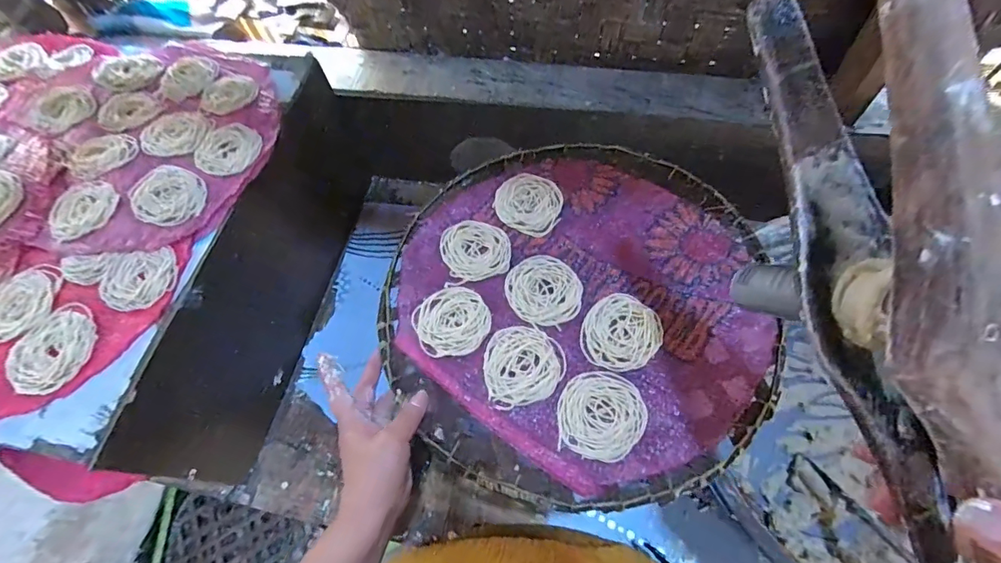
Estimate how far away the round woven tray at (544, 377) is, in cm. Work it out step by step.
Edges: (377, 332), (783, 332)
Real span ≈ 40.4 cm
Apparent span = 783 - 377 = 406 px
Focal length ≈ 450 px
Depth = focal length * real span / apparent span = 450 * 40.4 / 406 = 44.8 cm
